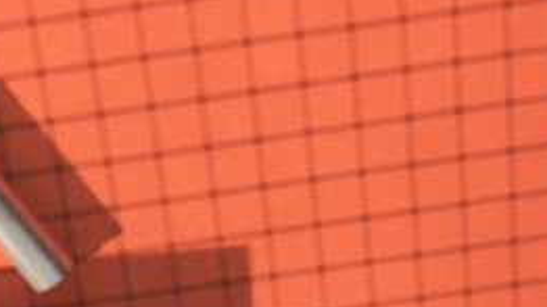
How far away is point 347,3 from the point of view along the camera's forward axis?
262mm

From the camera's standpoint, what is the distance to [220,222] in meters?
0.274

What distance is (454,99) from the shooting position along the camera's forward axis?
0.272 metres

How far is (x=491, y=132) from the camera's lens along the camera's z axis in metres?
0.276

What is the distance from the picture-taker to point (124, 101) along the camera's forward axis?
26.2cm

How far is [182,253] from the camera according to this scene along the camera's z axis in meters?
0.275

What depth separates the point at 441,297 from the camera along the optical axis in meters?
0.288

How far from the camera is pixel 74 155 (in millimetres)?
264
